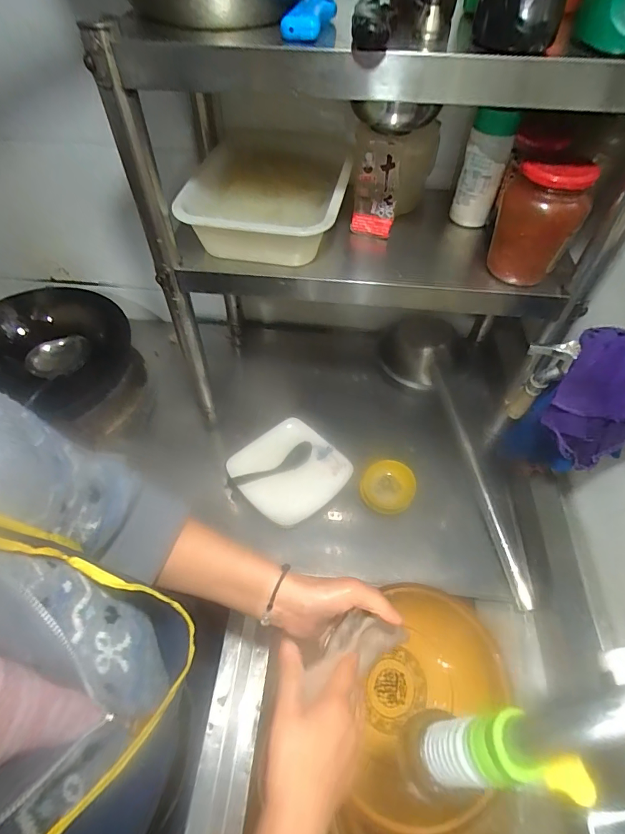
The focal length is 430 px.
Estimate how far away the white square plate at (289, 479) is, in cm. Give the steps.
Edge pixels: (254, 439), (324, 506)
True size ≈ 17.2 cm
Size in pixels = sqrt((324 - 254)^2 + (506 - 439)^2) = 97 px
Distance from the camera = focal length * true size / size in pixels = 430 * 17.2 / 97 = 76.2 cm
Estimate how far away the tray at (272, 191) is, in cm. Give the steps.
Edge pixels: (172, 202), (342, 202)
True size ≈ 24.9 cm
Size in pixels = 342 - 172 = 170 px
Distance from the camera = focal length * true size / size in pixels = 430 * 24.9 / 170 = 63.0 cm
